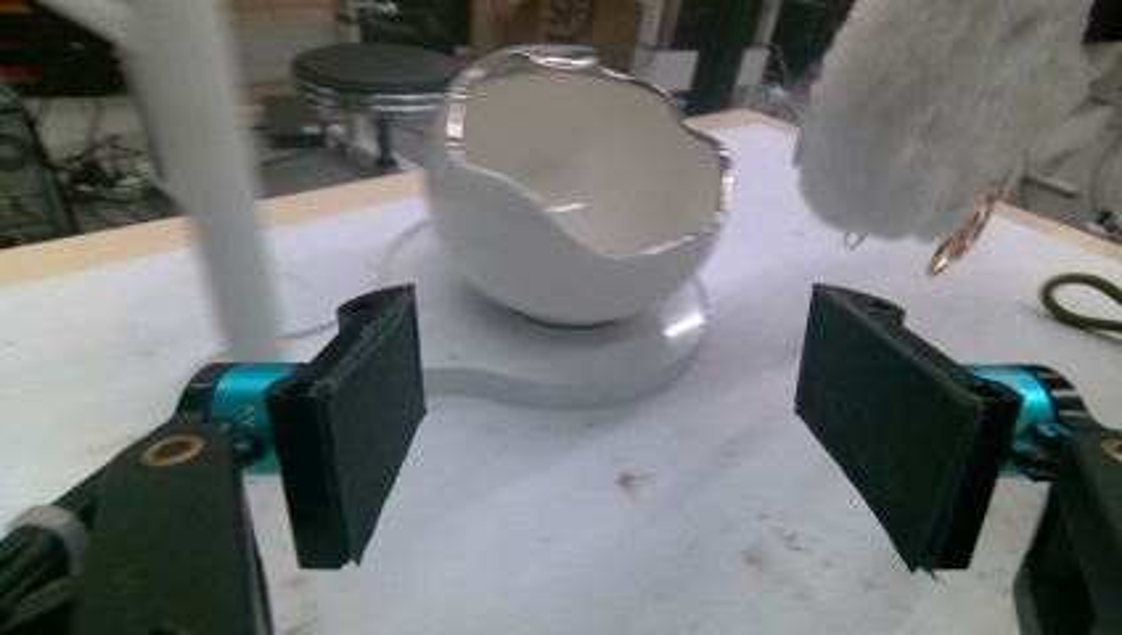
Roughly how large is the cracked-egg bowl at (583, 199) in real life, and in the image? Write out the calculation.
True size ≈ 12.6 cm
Edges: (437, 113), (700, 266)
Apparent size = √((700 − 437)² + (266 − 113)²) = 304 px
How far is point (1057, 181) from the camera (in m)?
2.696
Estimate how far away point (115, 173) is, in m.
1.603
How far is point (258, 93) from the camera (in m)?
2.243
